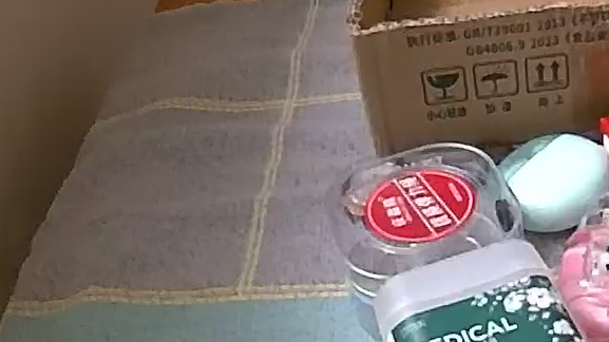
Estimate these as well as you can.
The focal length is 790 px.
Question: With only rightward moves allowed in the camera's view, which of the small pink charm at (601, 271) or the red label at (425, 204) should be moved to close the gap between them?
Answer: the red label

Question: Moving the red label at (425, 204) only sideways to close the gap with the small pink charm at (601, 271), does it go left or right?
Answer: right

